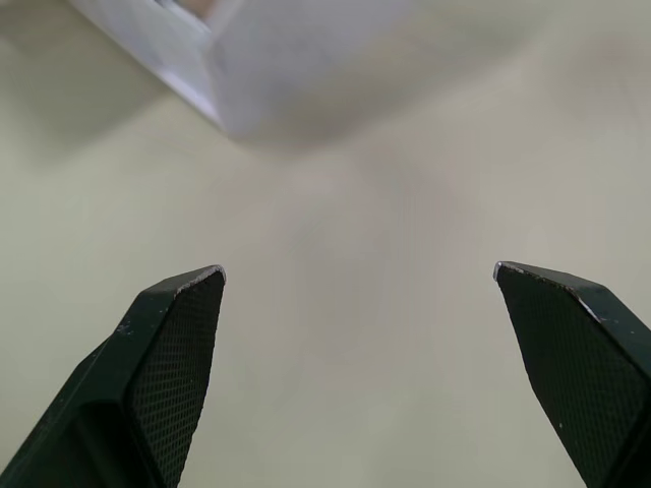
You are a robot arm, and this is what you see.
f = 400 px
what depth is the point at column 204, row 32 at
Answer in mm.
193 mm
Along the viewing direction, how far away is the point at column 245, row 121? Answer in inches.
10 in
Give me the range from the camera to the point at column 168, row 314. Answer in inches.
3 in
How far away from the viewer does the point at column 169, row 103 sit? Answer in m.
0.25 m
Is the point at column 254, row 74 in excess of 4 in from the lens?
yes
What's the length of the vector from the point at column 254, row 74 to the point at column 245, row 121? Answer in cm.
3 cm
